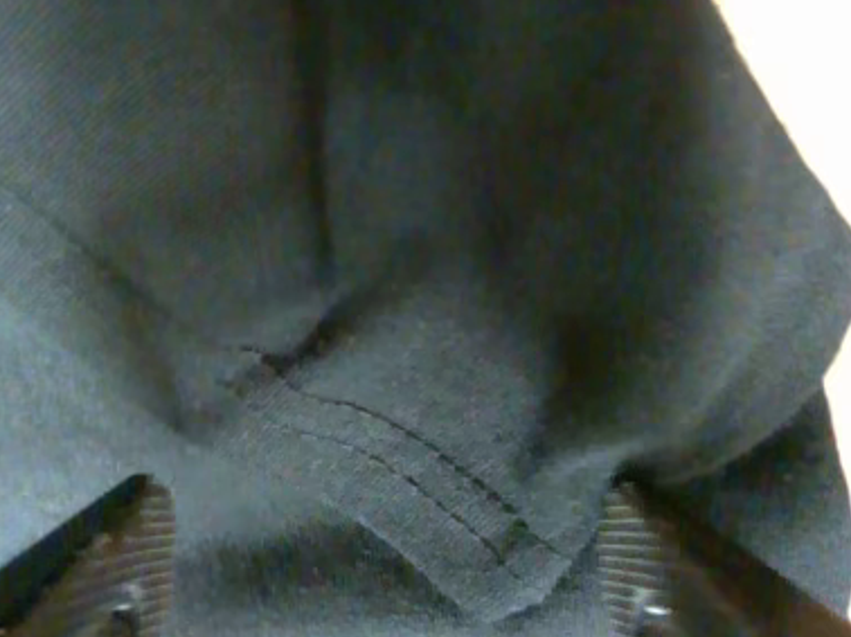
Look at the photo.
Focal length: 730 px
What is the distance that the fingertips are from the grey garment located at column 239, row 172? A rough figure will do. approximately 5 cm
